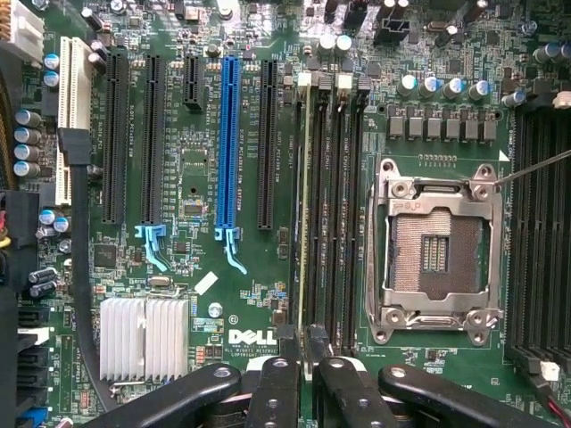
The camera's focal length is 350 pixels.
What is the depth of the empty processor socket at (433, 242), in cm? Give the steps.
Real size ≈ 8.4 cm
Edges: (432, 330), (435, 178)
Size in pixels = sqrt((435 - 432)^2 + (330 - 178)^2) = 152 px
Depth = focal length * real size / size in pixels = 350 * 8.4 / 152 = 19.3 cm
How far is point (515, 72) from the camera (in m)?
0.197
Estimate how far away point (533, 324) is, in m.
0.193
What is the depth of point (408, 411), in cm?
9.4
